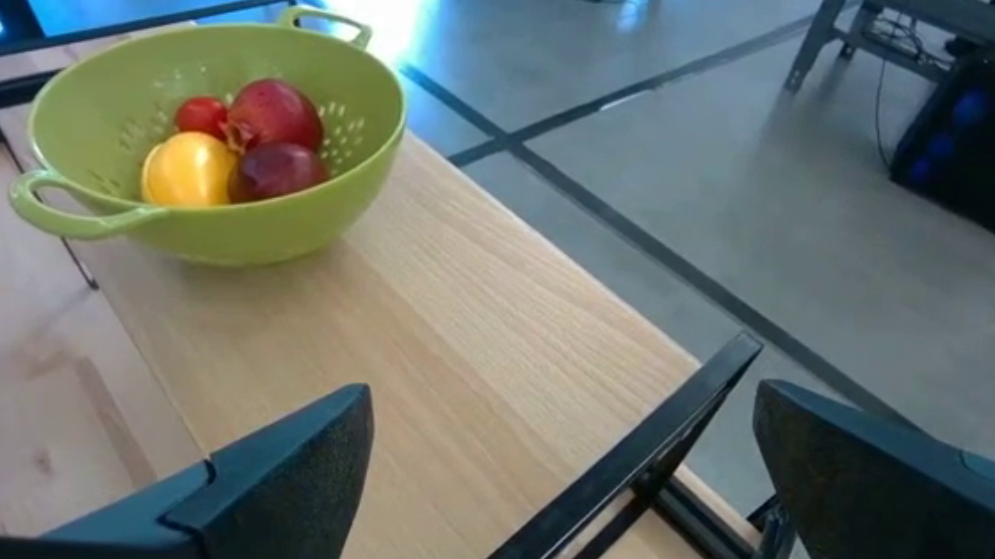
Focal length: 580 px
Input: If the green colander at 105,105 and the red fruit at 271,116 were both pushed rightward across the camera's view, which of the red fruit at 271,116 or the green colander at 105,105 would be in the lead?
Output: The red fruit
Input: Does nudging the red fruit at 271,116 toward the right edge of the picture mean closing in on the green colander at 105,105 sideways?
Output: No
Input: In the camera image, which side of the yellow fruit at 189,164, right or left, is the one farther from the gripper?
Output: Left
